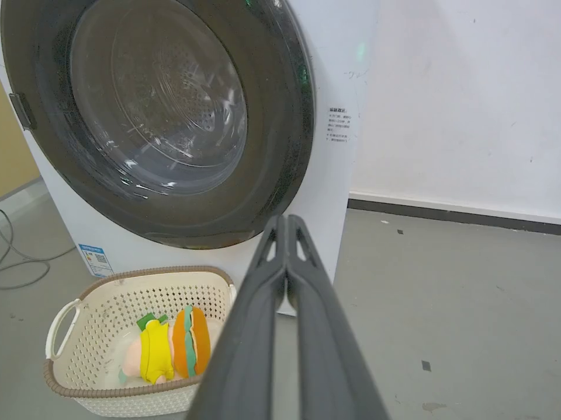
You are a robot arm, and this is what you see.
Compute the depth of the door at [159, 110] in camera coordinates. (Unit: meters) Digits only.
0.490
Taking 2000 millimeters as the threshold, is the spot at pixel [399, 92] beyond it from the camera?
No.
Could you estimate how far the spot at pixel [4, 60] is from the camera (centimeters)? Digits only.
41.4
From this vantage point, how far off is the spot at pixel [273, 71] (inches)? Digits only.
13.0
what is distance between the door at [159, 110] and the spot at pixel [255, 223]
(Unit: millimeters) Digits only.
259
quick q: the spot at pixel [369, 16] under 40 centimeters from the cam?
Yes.
